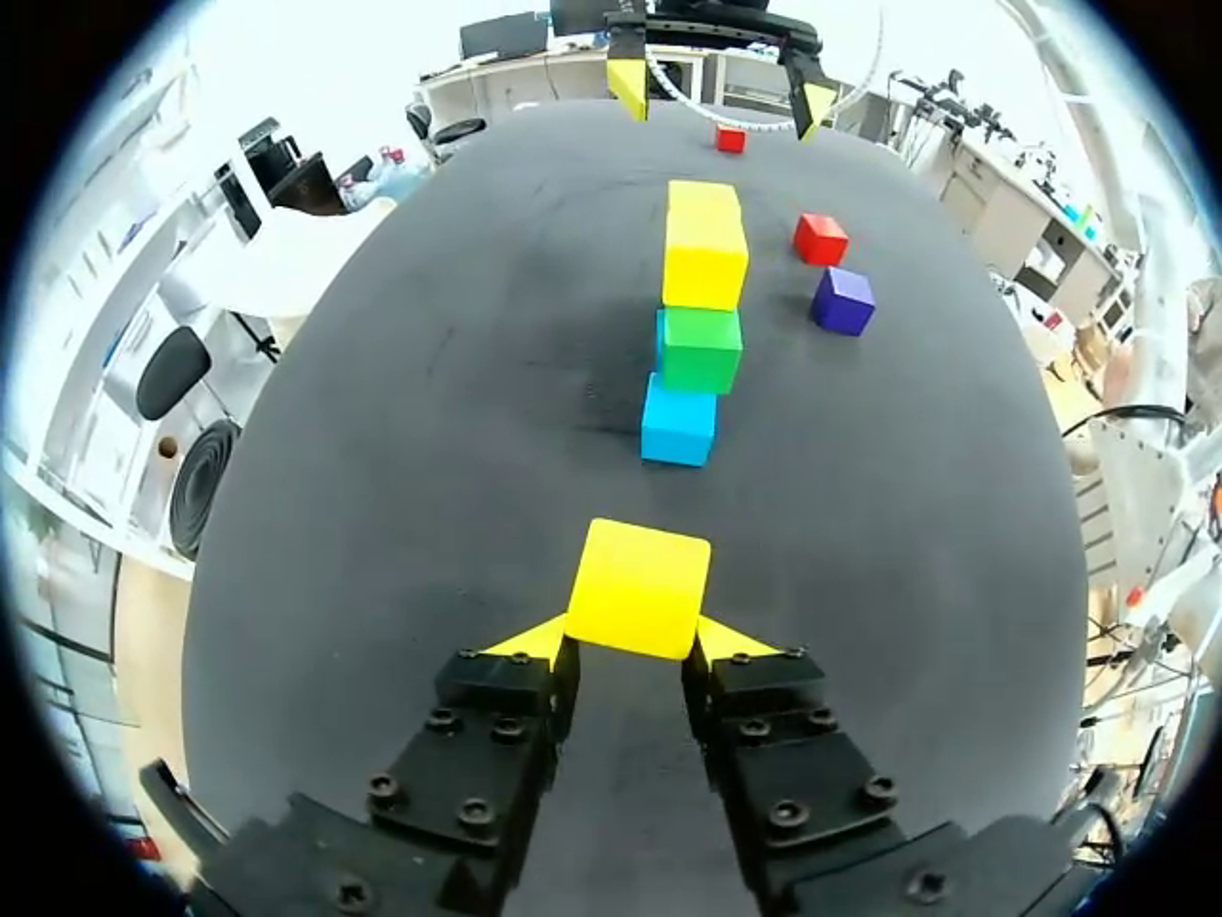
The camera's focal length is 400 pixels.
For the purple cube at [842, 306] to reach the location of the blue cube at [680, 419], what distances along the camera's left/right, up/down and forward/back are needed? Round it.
11cm to the left; 8cm down; 4cm back

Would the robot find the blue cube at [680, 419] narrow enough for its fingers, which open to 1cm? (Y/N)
N

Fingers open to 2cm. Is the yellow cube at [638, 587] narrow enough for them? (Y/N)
N

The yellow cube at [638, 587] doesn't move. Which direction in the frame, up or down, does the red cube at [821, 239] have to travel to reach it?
down

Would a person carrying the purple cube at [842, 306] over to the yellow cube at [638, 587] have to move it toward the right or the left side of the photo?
left

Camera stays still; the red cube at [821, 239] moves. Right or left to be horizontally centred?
left

